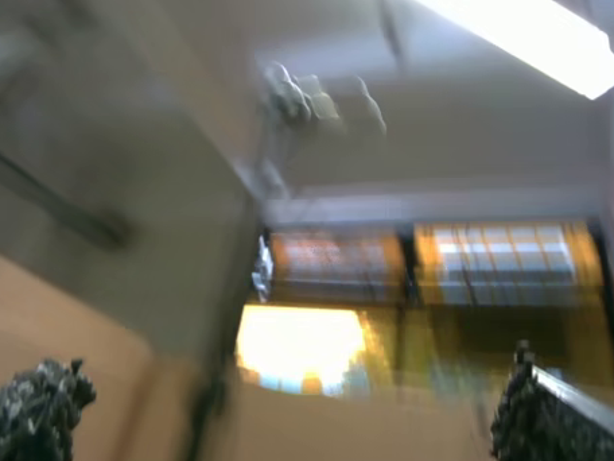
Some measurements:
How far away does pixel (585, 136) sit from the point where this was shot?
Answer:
Roughly 1.87 metres.
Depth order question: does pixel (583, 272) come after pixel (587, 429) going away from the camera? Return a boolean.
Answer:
True
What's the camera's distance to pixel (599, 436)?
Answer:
Its depth is about 0.07 metres.
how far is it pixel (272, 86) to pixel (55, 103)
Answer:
Approximately 1.30 metres.
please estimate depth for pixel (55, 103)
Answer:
2.43 metres from the camera.
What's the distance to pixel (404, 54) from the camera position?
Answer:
About 1.86 metres.
